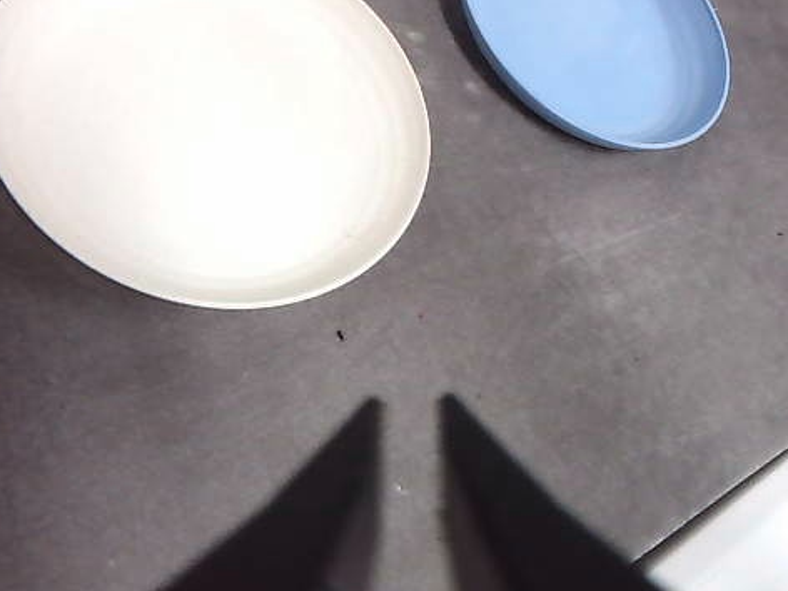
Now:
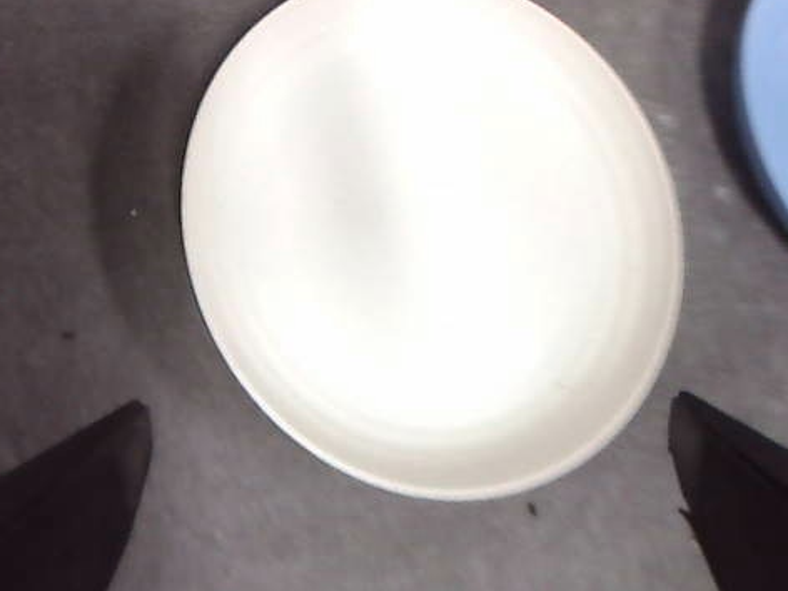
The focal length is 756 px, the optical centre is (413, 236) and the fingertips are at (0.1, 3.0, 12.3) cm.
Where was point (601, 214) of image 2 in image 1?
[366, 106]
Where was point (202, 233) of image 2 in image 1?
[2, 138]
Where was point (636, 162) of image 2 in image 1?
[389, 65]
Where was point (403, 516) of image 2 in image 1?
[221, 350]
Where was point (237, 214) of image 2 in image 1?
[33, 122]
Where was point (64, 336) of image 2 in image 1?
out of view
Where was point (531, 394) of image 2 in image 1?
[323, 242]
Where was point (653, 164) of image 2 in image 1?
[403, 65]
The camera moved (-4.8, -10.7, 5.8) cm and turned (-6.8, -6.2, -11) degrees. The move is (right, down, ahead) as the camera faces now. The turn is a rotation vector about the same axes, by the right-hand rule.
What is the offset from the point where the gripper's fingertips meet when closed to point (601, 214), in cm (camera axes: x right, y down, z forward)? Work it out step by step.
In image 1: (366, 106)
Lens distortion: small
Without the rotation = (366, 106) rotated by (6.8, 6.2, 11) degrees = (483, 13)
Disparity in y = 13 - 214 = -201 px
Pixels from centre = 13 - 236 = -223 px
Depth = (focal length * move down - pixels from centre * move ahead) / disparity = (756 * (-10.7) - (-223) * 5.8) / (-201) = (-8089.2 - (-1293.4)) / (-201) = -6795.8 / (-201) = 33.8 cm
Right of the camera = (x - centre x) * depth / focal length = (601 - 413) * 33.8 / 756 = 8.4 cm
Down from the camera = (y - centre y) * depth / focal length = (214 - 236) * 33.8 / 756 = -1.0 cm
From the fingertips = (right, down, depth) - fingertips = (8.4, -1.0, 33.8) - (0.1, 3.0, 12.3) = (8.3, -4.0, 21.5) cm
Is that point where the fingertips would close? no
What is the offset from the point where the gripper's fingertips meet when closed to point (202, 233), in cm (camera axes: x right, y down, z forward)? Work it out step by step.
In image 1: (2, 138)
Lens distortion: small
Without the rotation = (2, 138) rotated by (6.8, 6.2, 11) degrees = (126, -16)
Disparity in y = -16 - 233 = -249 px
Pixels from centre = -16 - 236 = -252 px
Depth = (focal length * move down - pixels from centre * move ahead) / disparity = (756 * (-10.7) - (-252) * 5.8) / (-249) = (-8089.2 - (-1461.6)) / (-249) = -6627.6 / (-249) = 26.6 cm
Right of the camera = (x - centre x) * depth / focal length = (202 - 413) * 26.6 / 756 = -7.4 cm
Down from the camera = (y - centre y) * depth / focal length = (233 - 236) * 26.6 / 756 = -0.1 cm
From the fingertips = (right, down, depth) - fingertips = (-7.4, -0.1, 26.6) - (0.1, 3.0, 12.3) = (-7.5, -3.1, 14.3) cm
Is that point where the fingertips would close? no
